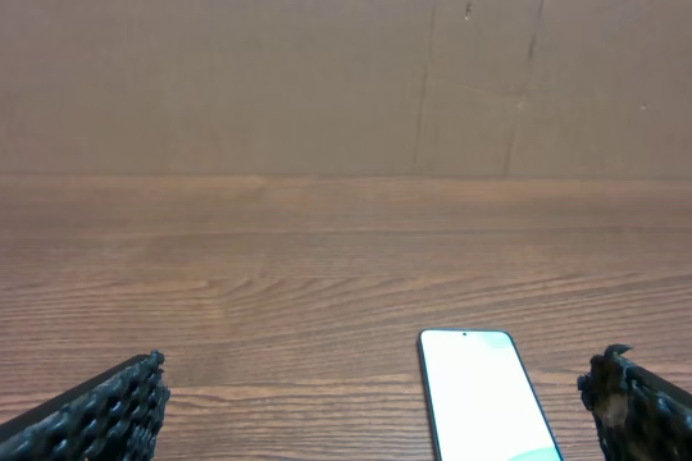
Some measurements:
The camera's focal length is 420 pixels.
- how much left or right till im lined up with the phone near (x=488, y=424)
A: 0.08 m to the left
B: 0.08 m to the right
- B: 0.08 m to the right
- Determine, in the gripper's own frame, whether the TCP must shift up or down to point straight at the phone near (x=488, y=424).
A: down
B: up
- A: down
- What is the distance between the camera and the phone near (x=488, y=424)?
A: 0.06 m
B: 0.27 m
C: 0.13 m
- B: 0.27 m
